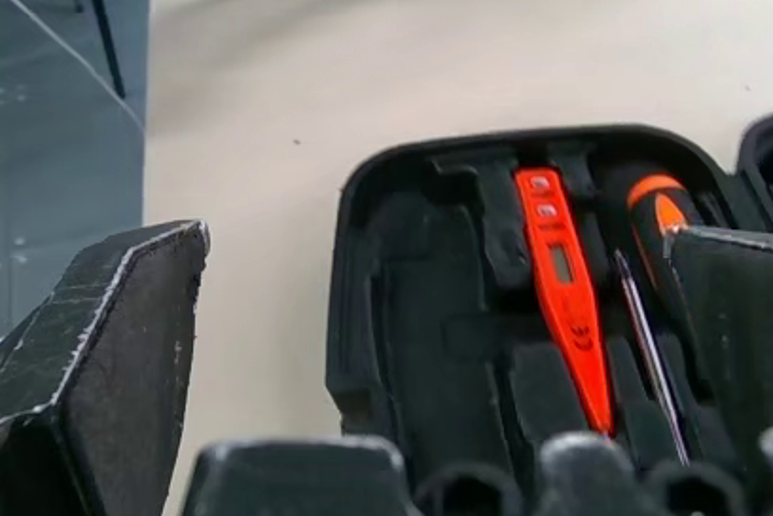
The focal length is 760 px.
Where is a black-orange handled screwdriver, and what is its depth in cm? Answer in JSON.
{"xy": [559, 266], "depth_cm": 25.4}
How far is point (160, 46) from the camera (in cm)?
39.2
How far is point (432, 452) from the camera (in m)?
0.227
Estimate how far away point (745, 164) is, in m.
0.276
